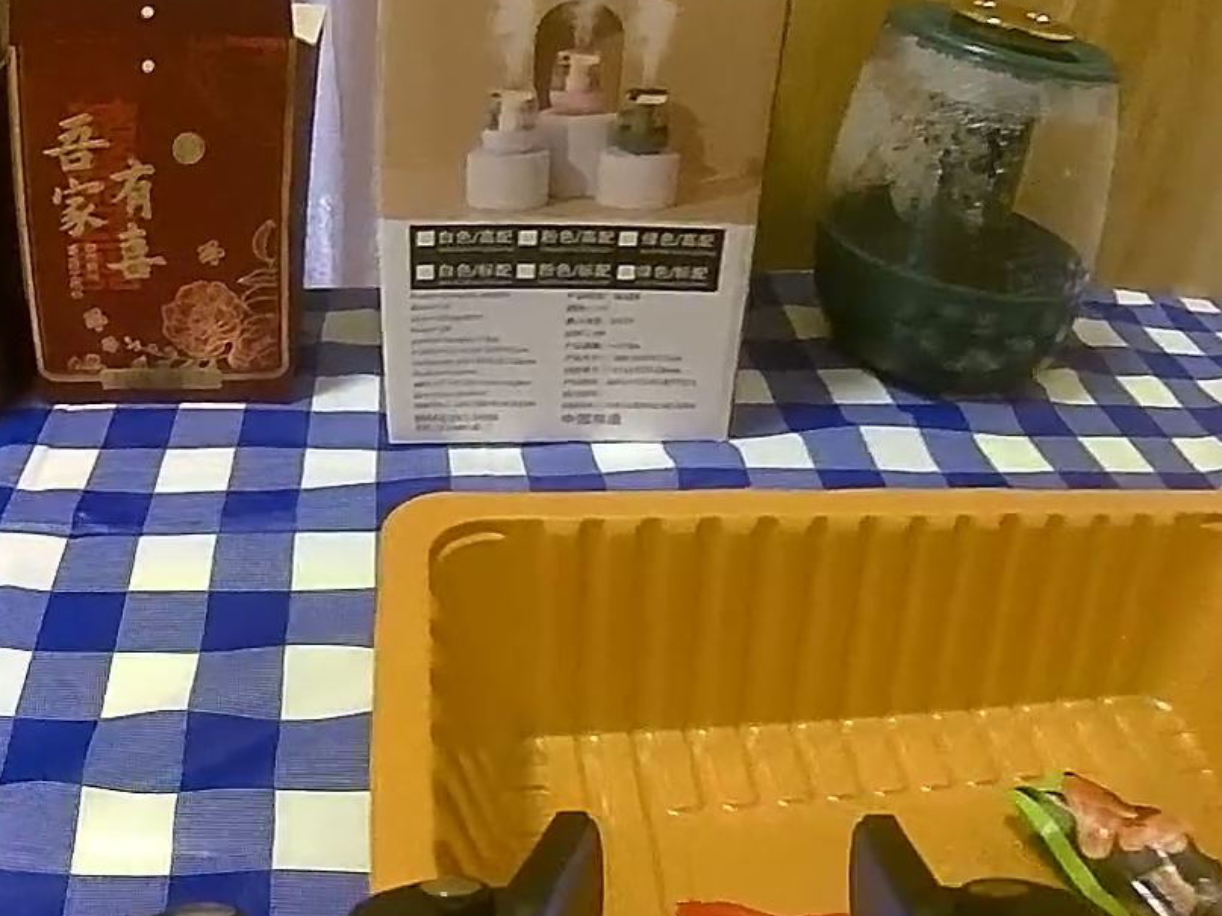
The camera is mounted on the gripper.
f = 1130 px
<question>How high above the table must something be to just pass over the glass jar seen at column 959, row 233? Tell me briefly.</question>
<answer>The top of the glass jar seen at column 959, row 233 is 16.2cm above the table.</answer>
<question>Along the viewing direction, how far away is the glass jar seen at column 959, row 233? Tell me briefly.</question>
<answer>The depth of the glass jar seen at column 959, row 233 is 45.0cm.</answer>
